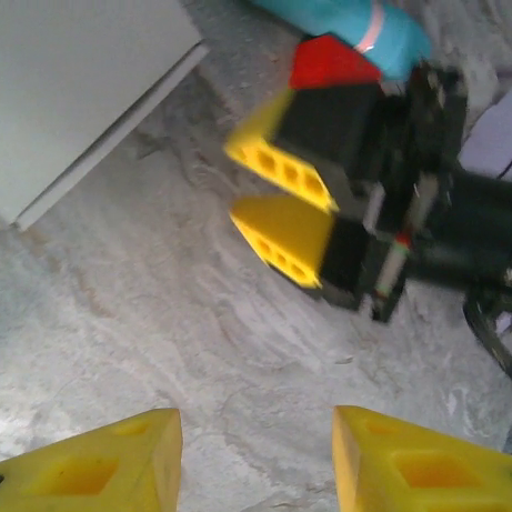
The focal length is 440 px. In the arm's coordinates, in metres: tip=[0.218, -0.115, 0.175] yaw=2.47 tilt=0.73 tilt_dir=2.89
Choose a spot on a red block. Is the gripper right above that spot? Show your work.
Red block: pixel (325, 61)
Where the gripper would land: (47, 294)
Error right in the image ≈ 0.169 m
Error up in the image ≈ 0.132 m
Image right, in the arm's axes = (cos(yaw), sin(yaw)) = (cos(2.47), sin(2.47)) = (-0.783, 0.622)
Image up, in the arm's axes = (-sin(yaw), cos(yaw)) = (-0.622, -0.783)
Move = error right · image right + error up · image up = 0.169 · (-0.783, 0.622) + 0.132 · (-0.622, -0.783) = (-0.214, 0.002) m
Goal = tip + move = (0.218, -0.115) + (-0.214, 0.002) = (0.004, -0.113) m
Distance to move = √((-0.214)² + 0.002²) = 0.214 m
Lined up (within 0.02 m)? 0.214 ≥ 0.02, so no
